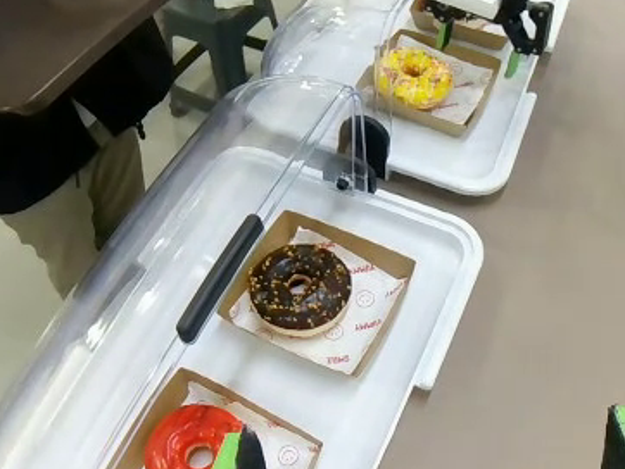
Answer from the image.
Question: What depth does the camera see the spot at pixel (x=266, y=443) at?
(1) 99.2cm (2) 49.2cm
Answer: 2

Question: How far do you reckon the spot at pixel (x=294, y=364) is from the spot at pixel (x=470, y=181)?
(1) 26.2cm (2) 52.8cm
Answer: 1

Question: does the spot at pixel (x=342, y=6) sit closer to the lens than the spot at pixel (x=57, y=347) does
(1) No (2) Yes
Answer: 1

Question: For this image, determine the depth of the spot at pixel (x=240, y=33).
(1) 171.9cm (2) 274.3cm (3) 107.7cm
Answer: 1

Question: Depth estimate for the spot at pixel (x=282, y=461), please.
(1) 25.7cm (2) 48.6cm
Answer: 2

